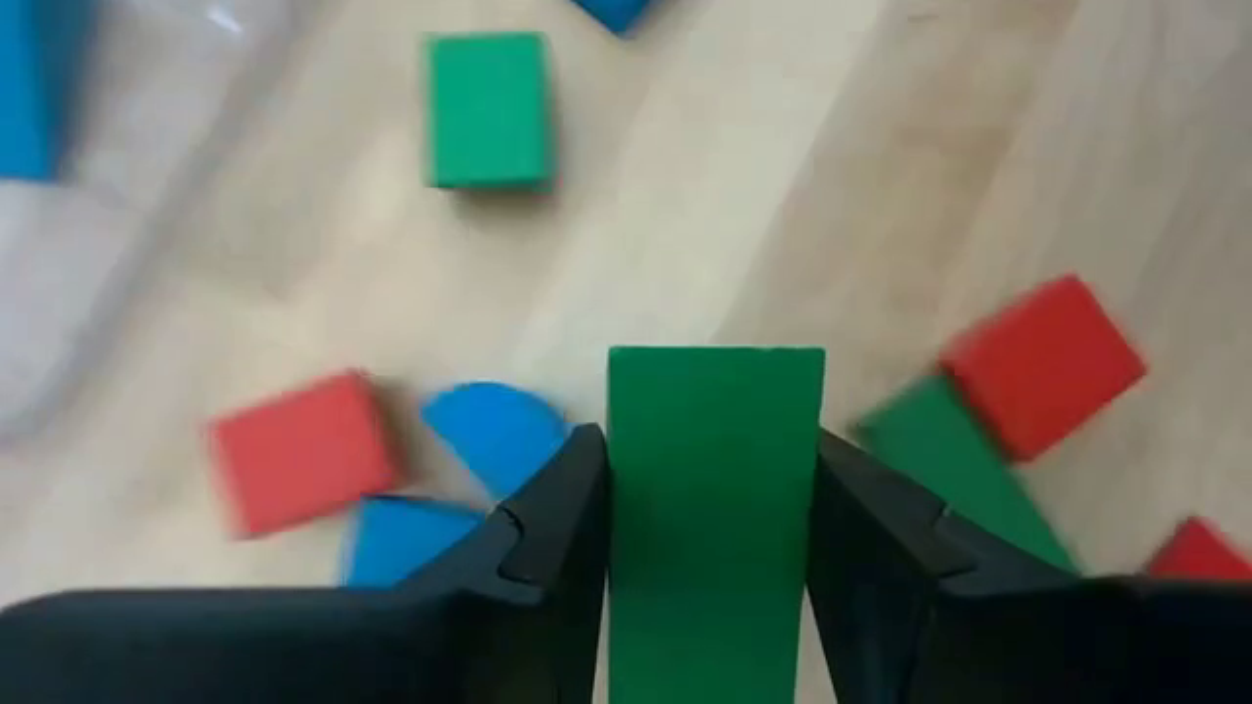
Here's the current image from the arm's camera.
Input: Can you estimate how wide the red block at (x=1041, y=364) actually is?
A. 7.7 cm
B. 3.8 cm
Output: B.
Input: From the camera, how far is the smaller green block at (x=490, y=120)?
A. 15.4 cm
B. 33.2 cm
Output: A.
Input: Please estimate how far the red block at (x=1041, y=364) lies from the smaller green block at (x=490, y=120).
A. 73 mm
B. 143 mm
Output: B.
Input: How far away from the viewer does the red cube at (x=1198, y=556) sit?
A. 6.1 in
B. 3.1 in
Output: A.
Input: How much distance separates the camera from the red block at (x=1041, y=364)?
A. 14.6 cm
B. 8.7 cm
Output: A.
